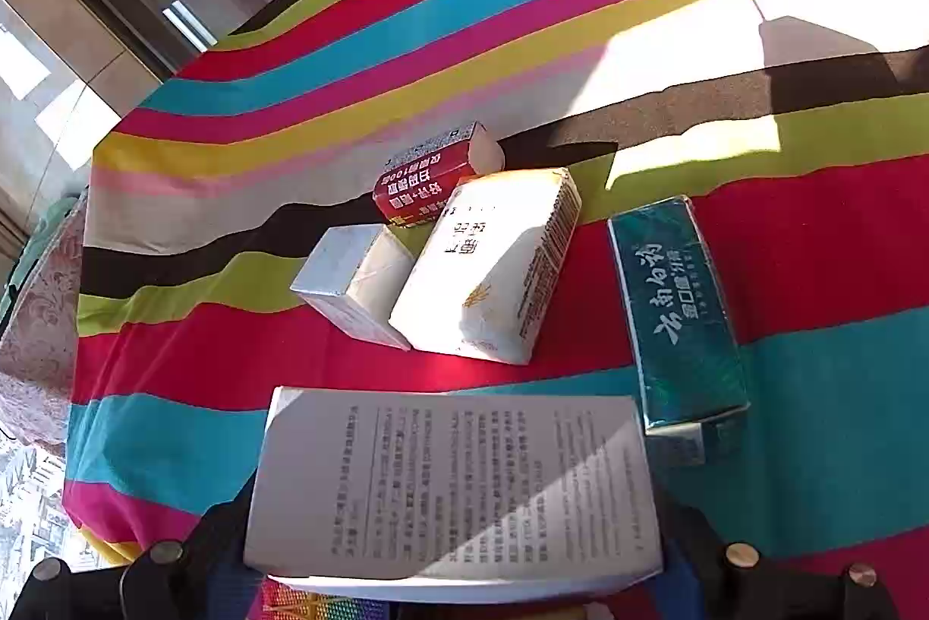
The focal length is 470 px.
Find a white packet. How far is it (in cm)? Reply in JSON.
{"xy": [488, 261], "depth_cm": 15.6}
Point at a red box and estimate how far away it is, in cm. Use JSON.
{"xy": [431, 174], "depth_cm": 20.8}
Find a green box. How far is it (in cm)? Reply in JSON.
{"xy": [678, 314], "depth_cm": 10.4}
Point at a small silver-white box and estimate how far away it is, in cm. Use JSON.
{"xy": [351, 280], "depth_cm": 16.6}
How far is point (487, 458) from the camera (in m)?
0.093
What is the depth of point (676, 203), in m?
0.122
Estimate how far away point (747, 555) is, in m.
0.068
